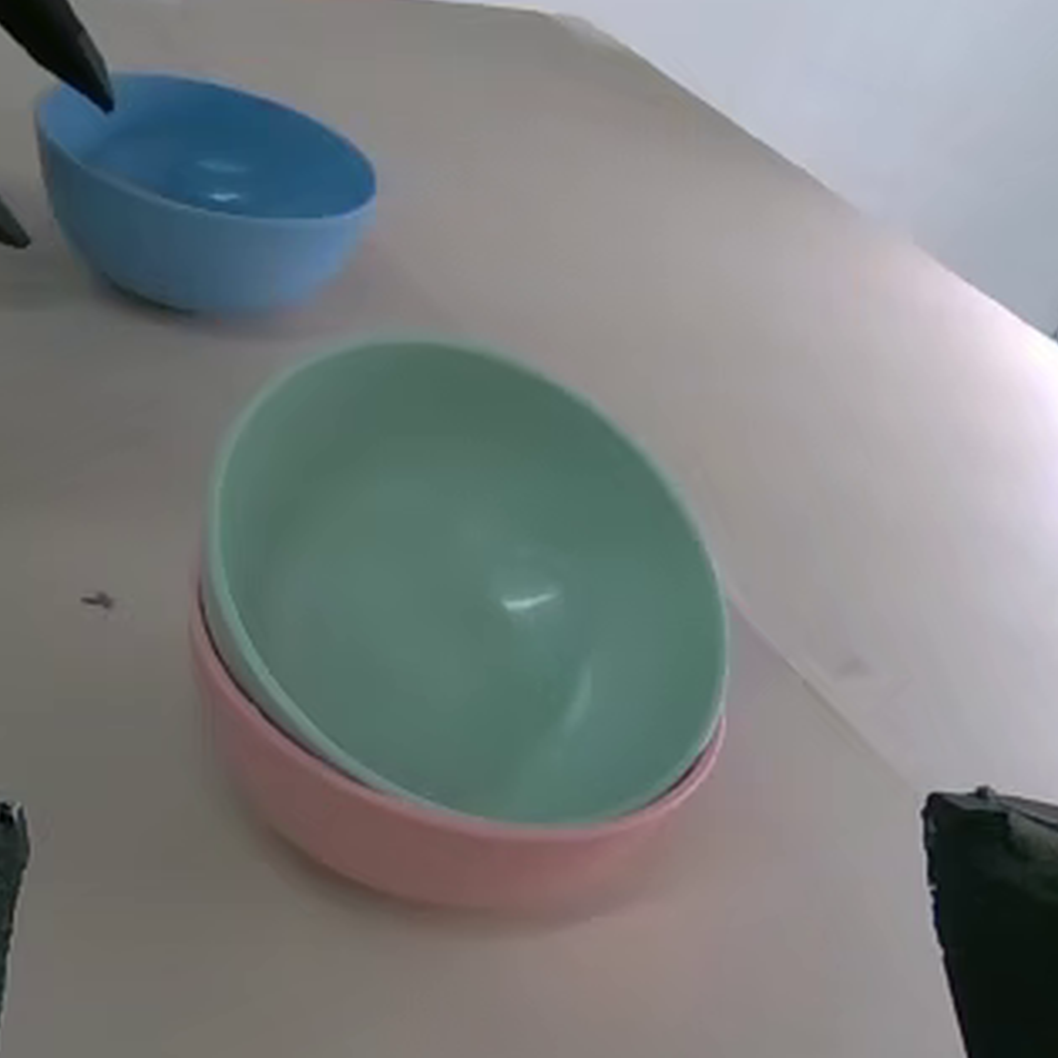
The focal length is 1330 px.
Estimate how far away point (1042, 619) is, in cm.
50.1
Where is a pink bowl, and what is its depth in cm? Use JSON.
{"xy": [441, 834], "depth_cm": 27.9}
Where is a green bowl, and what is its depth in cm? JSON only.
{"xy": [478, 582], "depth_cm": 35.6}
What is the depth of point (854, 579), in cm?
48.9
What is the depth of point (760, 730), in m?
0.406
